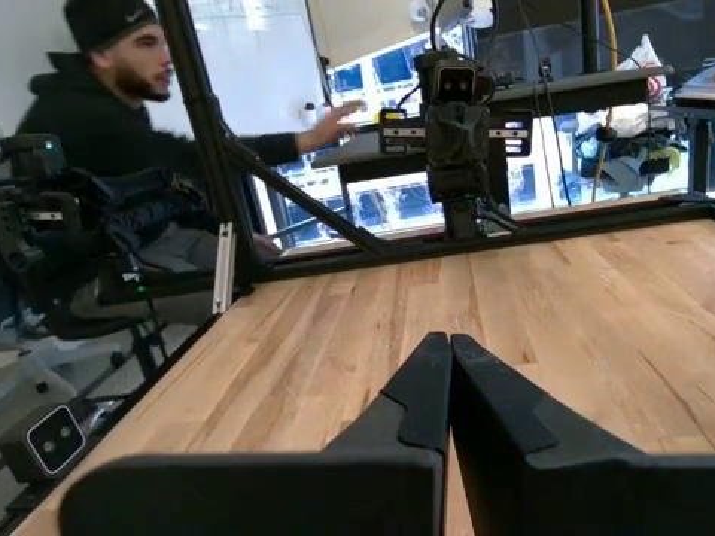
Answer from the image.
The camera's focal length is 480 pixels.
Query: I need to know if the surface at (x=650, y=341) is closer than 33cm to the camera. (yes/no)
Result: no
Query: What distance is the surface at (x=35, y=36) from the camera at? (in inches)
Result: 110in
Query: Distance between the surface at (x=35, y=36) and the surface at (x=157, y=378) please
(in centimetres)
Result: 303cm
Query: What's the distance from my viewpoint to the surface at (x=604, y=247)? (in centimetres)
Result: 64cm
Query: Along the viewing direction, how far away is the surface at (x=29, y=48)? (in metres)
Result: 2.76m
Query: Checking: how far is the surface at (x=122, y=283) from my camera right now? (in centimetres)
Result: 88cm
